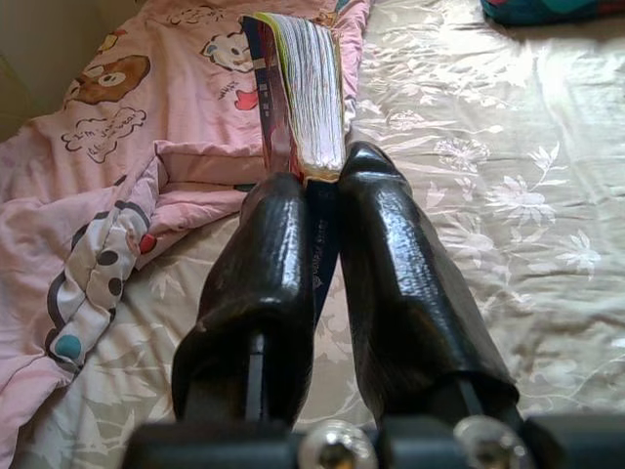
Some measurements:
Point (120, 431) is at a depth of 39 centimeters.
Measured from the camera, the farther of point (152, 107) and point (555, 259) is point (152, 107).
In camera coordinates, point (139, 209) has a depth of 50 centimeters.
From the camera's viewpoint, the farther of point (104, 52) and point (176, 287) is point (104, 52).
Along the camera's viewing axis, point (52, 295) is 44 centimeters out.
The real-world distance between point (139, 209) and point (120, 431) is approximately 25 centimeters.
